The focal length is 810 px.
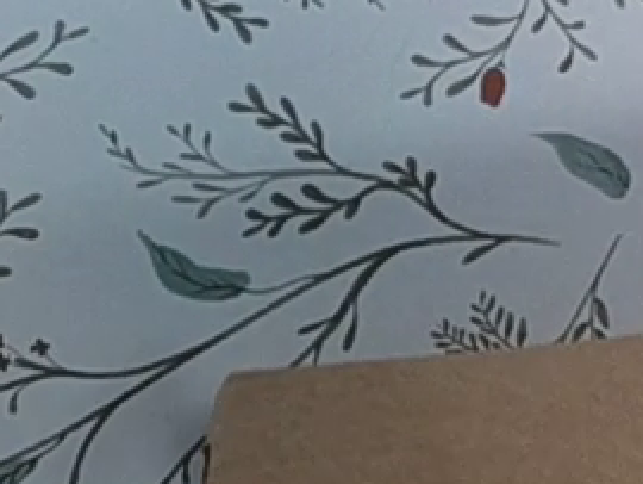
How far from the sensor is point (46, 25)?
189 mm

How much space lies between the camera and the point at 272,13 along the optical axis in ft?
0.65

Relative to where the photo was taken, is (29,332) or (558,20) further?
(558,20)

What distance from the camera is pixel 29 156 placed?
0.19 meters

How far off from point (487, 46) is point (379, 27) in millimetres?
29

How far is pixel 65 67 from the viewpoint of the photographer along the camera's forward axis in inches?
7.46

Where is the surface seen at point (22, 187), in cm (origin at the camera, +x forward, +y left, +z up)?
(18.7, 7.2, 1.3)

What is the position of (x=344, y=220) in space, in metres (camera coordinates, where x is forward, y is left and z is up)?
(0.199, -0.006, 0.005)

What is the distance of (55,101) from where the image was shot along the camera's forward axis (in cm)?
18.9

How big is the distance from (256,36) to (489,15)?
2.47 inches

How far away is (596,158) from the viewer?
0.689 feet

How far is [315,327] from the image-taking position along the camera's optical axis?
0.20 metres

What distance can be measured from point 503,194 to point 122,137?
0.318 ft

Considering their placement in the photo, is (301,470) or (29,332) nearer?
(301,470)

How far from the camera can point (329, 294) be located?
0.647ft

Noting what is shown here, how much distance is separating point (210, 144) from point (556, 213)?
0.09m
